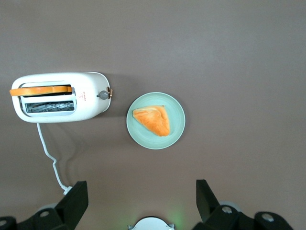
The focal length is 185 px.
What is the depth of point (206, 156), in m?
0.675
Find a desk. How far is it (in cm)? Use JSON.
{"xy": [230, 48], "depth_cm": 60.2}
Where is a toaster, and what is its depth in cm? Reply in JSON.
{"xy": [59, 97], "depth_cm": 47.7}
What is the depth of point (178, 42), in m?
0.599
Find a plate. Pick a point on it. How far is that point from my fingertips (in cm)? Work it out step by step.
Where the fingertips would meet: pixel (143, 178), depth ≈ 15.5 cm
Plate: pixel (173, 132), depth ≈ 64.9 cm
Forward = object depth − fingertip depth = 64.9 − 15.5 = 49.4 cm
Right of the fingertips ≈ 7.4 cm
Down from the fingertips ≈ 0.5 cm
Straight-line distance = √(forward² + right² + down²) = √(49.4² + 7.4² + 0.5²) = 50.0 cm
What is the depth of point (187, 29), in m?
0.591
